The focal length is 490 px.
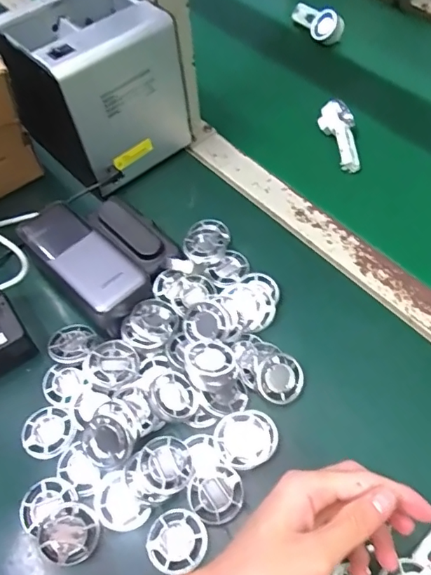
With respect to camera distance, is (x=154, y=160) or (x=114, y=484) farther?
(x=154, y=160)

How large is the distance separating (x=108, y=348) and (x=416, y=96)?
20.28 inches

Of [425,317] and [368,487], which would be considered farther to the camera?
[425,317]

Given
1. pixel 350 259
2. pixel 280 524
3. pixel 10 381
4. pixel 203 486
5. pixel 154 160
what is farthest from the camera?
pixel 154 160

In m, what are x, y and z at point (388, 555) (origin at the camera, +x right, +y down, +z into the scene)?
(0.102, 0.158, 0.285)

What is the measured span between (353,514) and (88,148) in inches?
15.50

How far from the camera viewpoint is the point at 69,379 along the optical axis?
1.333ft

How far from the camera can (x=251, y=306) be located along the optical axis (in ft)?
1.378

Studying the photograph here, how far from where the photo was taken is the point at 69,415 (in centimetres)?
38.7

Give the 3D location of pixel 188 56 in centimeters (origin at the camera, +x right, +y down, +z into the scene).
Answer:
(-2.8, -24.0, 51.9)

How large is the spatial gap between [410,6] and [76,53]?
543mm

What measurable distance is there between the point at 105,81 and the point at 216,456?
12.81 inches

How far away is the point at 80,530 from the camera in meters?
0.335

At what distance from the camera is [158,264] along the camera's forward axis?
17.84 inches

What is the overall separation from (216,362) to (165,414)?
0.054m

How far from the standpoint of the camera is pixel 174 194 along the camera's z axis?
523 mm

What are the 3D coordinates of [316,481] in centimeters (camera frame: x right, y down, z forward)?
(5.7, 10.9, 27.4)

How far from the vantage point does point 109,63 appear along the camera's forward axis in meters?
0.430

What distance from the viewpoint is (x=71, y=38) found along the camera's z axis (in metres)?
0.436

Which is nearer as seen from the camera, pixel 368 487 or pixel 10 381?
pixel 368 487

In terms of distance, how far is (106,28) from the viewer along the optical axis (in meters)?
0.429

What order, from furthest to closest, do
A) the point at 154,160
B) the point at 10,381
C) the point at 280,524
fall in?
the point at 154,160 > the point at 10,381 > the point at 280,524

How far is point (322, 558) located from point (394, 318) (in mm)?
240
